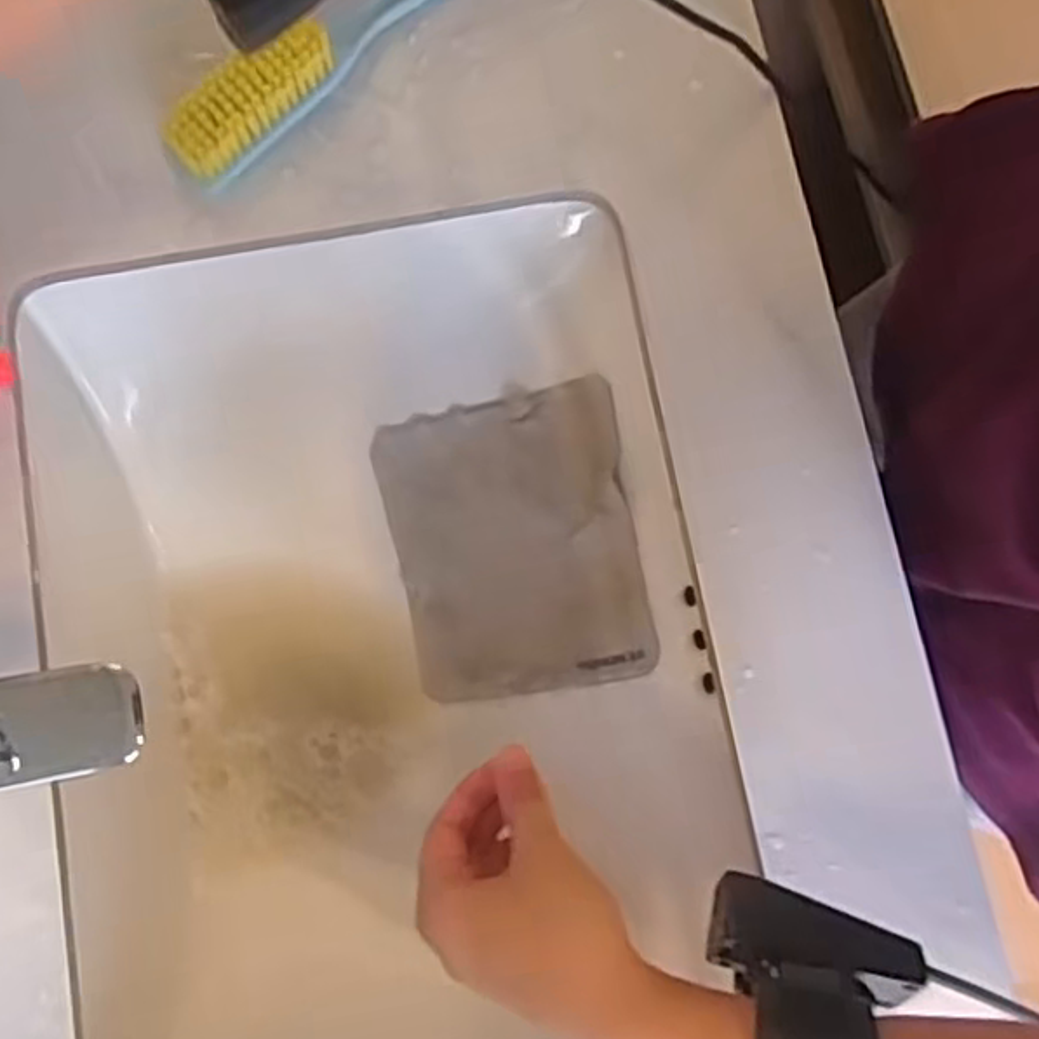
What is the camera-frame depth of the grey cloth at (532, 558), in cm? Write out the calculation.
Opposite edges: (506, 389), (561, 689)
Real size parallel to the image plane ≈ 17.1 cm
Apparent size = √((561 − 506)² + (689 − 389)²) = 305 px
Focal length ≈ 1010 px
Distance from the camera = focal length × real size ÷ apparent size = 1010 × 17.1 ÷ 305 = 56.6 cm
